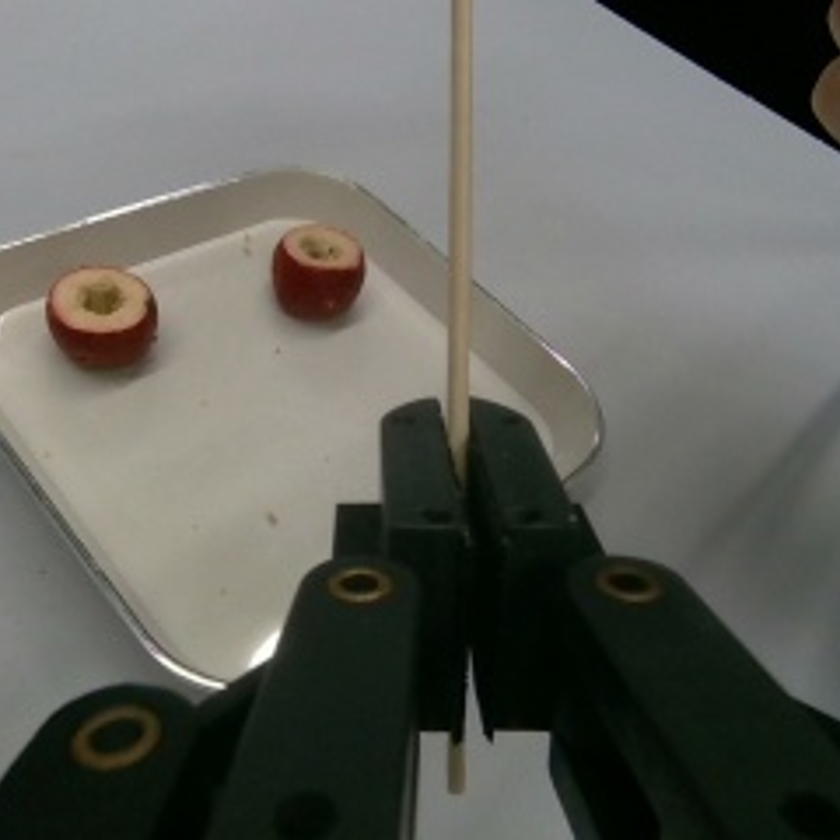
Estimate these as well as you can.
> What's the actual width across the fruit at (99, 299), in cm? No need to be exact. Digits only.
3
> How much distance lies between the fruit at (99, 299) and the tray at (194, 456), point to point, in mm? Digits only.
53
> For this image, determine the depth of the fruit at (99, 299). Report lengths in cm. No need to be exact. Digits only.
21
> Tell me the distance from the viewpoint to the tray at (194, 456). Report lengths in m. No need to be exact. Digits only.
0.20
